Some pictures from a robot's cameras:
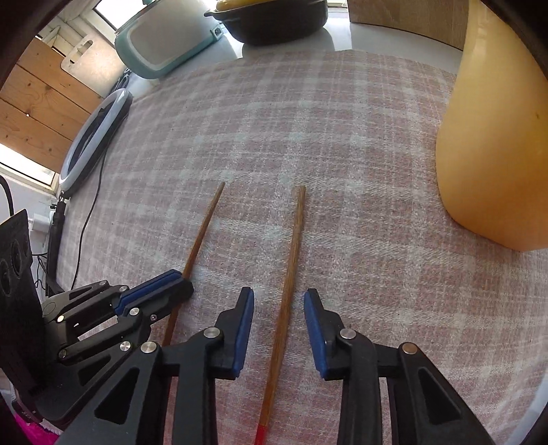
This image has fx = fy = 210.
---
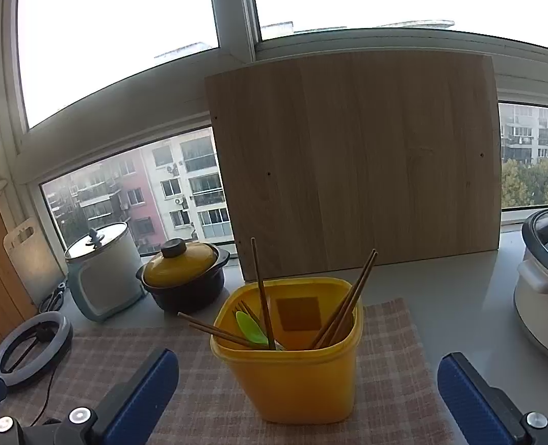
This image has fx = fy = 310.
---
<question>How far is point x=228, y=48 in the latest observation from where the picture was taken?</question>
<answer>The camera is 0.531 metres from point x=228, y=48 in the latest observation.</answer>
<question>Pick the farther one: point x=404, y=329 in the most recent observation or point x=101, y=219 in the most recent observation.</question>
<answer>Point x=101, y=219 in the most recent observation is the more distant one.</answer>
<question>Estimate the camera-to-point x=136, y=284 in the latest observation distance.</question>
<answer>Roughly 0.637 metres from the viewpoint.</answer>
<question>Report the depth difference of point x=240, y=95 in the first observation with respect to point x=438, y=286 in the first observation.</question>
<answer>Point x=240, y=95 in the first observation is 0.076 metres farther back.</answer>
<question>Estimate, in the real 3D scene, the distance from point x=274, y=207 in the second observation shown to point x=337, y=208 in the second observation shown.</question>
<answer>My estimate is 0.118 metres.</answer>
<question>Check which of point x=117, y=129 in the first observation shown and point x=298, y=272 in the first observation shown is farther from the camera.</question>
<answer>Point x=117, y=129 in the first observation shown is more distant.</answer>
